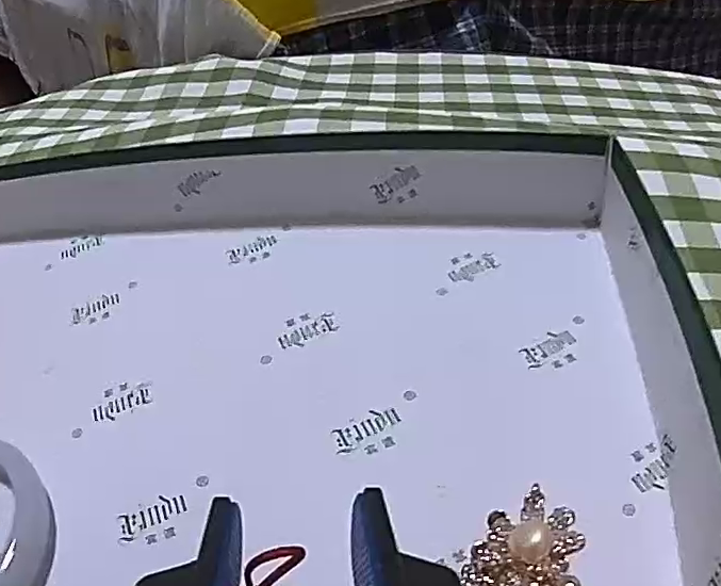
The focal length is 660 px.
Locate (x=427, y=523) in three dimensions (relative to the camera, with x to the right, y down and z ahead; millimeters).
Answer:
(16, 53, 145)

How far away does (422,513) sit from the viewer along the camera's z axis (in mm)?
147

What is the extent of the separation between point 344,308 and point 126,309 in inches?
2.94

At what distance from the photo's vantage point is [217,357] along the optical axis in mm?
191

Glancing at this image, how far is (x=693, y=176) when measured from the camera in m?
0.248

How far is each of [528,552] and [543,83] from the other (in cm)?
33.1

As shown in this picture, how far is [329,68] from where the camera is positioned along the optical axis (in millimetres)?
410

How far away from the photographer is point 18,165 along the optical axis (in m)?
0.235

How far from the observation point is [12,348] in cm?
20.1

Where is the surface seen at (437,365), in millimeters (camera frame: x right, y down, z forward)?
(22, 20, 183)

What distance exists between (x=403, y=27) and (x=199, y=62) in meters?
0.189

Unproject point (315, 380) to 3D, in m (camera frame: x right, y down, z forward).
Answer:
(-0.012, 0.025, 0.182)

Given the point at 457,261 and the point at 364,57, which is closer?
the point at 457,261

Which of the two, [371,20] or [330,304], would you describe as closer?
[330,304]

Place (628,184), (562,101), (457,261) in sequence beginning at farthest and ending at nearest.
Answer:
(562,101), (457,261), (628,184)

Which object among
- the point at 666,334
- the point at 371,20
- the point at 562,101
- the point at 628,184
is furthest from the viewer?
the point at 371,20

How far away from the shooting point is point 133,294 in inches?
8.55

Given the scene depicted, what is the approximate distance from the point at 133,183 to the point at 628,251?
7.03 inches

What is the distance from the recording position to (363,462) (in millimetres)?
160

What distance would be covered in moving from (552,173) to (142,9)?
1.427 feet

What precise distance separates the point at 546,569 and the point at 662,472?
55 mm

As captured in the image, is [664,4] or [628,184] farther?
[664,4]

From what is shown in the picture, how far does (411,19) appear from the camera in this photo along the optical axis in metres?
0.511
